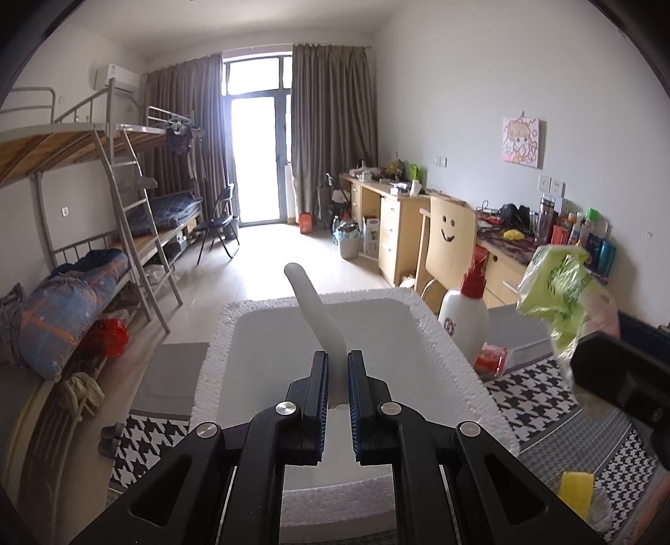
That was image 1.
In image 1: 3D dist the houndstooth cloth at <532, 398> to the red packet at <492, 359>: 3.8 in
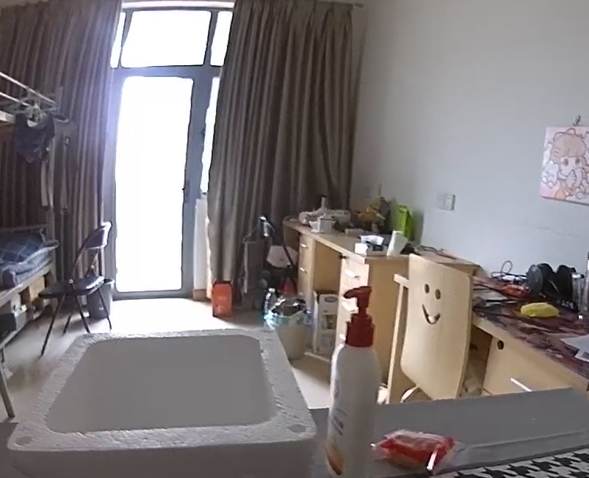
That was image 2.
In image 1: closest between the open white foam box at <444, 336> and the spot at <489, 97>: the open white foam box at <444, 336>
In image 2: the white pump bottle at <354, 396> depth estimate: 14.9 in
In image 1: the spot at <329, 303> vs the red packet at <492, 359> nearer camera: the spot at <329, 303>
